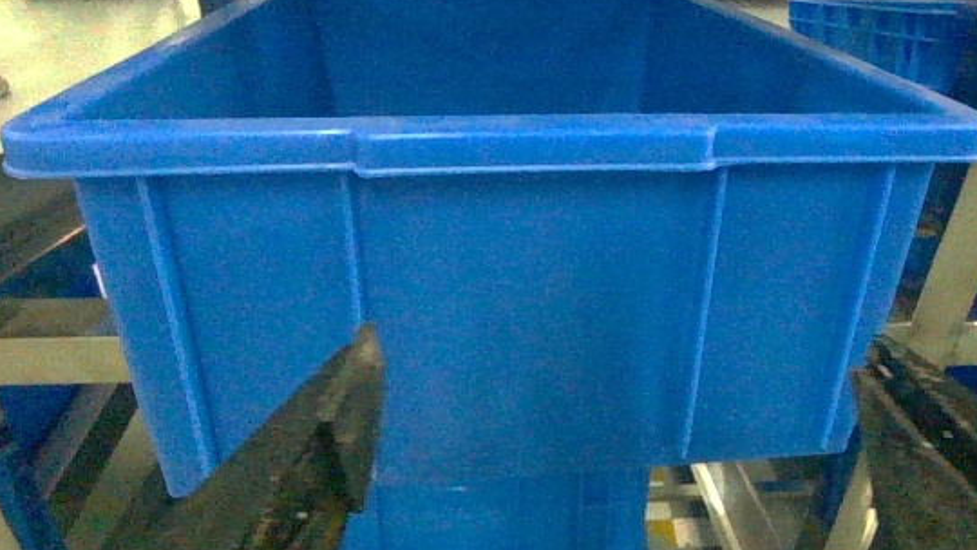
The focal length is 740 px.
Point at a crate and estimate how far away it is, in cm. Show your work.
Location: (500, 283)
Opposite edges: (93, 242), (918, 210)
Span in pixels = √((918 - 93)² + (242 - 210)²) = 826 px
True span ≈ 30.6 cm
Distance = focal length × true span / span in pixels = 740 × 30.6 / 826 = 27.4 cm
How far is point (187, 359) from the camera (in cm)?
27.4
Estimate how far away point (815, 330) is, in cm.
30.5
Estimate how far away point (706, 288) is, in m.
0.283
